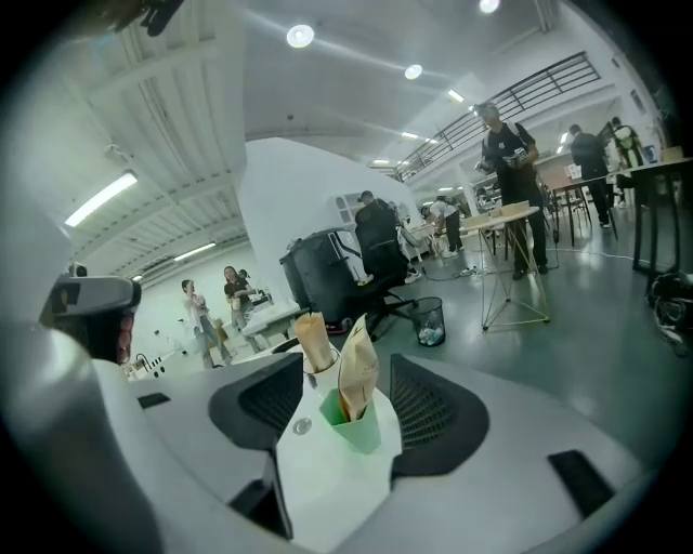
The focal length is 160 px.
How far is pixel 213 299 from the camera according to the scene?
13.251 feet

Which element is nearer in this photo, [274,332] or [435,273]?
[274,332]

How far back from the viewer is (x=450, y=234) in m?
3.034

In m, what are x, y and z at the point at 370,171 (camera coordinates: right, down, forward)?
(0.641, -2.557, 3.669)

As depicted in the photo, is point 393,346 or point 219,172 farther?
point 219,172

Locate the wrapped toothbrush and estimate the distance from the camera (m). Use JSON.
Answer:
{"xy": [356, 373], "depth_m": 0.143}

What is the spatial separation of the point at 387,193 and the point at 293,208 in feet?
7.763

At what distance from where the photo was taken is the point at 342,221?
302.4 cm

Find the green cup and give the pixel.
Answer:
(358, 425)

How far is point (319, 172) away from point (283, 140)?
1206 millimetres

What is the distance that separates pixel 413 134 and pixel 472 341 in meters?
8.090

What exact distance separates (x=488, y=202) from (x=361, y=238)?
497.9cm

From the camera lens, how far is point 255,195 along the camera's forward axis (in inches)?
74.15

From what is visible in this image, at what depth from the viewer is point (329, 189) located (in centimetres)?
309.8

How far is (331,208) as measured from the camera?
3.042 meters

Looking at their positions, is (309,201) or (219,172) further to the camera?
(309,201)

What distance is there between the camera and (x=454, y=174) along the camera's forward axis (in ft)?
14.891

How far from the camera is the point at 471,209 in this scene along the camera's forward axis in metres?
4.185

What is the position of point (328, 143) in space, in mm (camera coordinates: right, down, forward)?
(-693, -5493, 5792)
